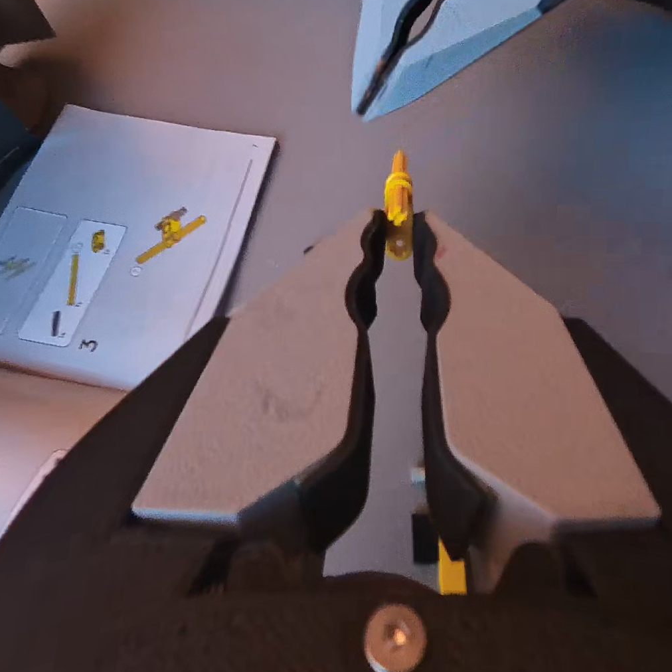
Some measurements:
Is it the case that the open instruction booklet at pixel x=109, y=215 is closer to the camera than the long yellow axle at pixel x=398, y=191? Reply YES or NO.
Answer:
NO
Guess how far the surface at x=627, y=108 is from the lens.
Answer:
22.6 centimeters
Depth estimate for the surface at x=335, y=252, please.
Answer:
11.2 centimeters
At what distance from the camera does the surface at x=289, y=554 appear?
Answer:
7.5 centimeters
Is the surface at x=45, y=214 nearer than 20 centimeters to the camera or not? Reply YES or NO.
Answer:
NO
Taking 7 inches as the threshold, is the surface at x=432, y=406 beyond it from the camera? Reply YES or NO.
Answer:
NO
